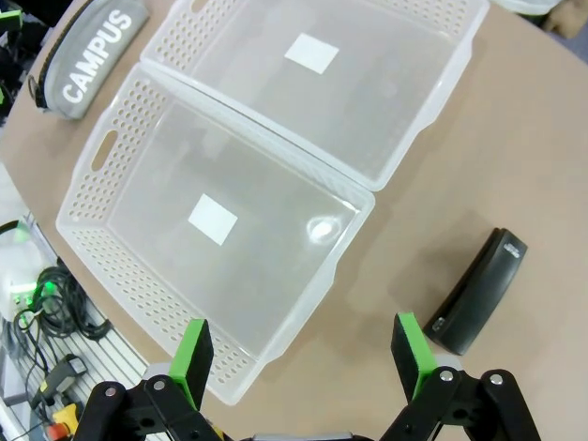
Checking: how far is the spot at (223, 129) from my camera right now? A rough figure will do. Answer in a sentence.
The depth of the spot at (223, 129) is 36 centimeters.
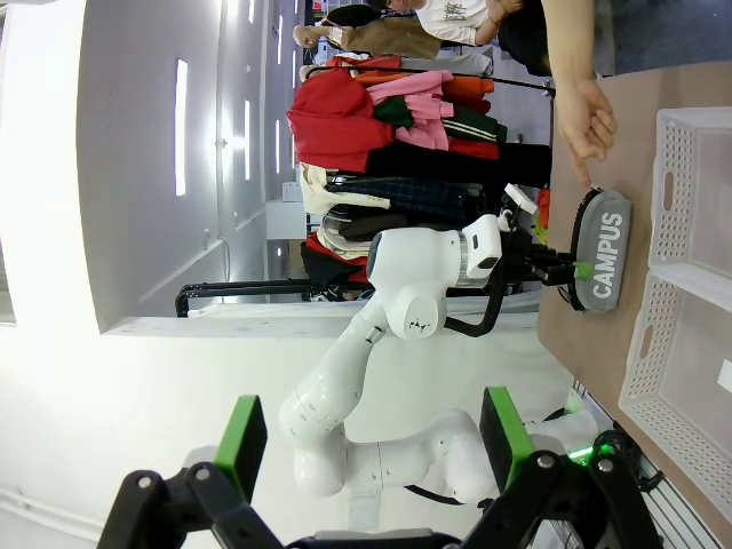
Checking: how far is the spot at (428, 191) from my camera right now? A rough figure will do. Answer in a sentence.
The depth of the spot at (428, 191) is 176 centimeters.
